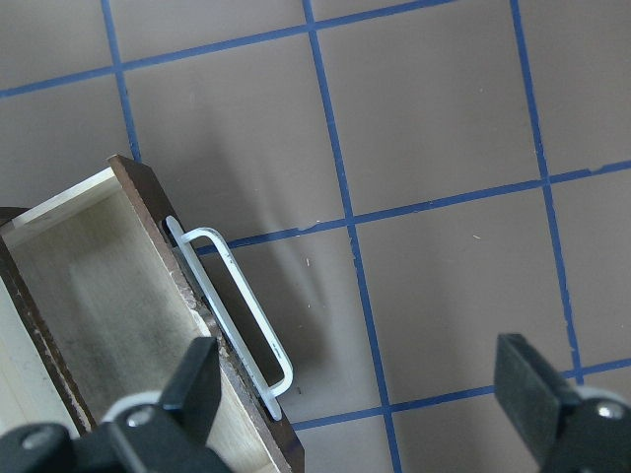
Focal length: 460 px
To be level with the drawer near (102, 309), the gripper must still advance 29.0 cm.
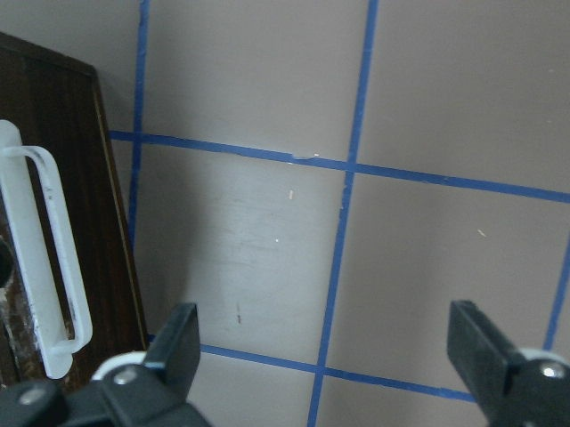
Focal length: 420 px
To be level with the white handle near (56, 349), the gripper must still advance 14.4 cm.
